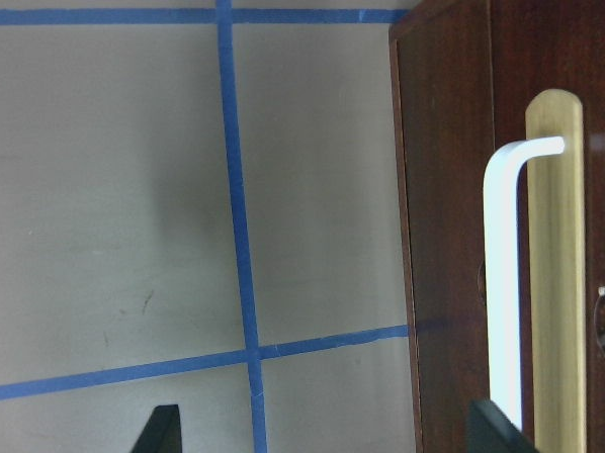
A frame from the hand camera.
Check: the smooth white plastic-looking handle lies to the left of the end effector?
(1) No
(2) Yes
(1) No
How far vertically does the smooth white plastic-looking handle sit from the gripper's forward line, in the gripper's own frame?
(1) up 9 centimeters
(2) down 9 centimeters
(1) up 9 centimeters
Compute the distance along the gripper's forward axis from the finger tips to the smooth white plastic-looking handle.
5 centimeters
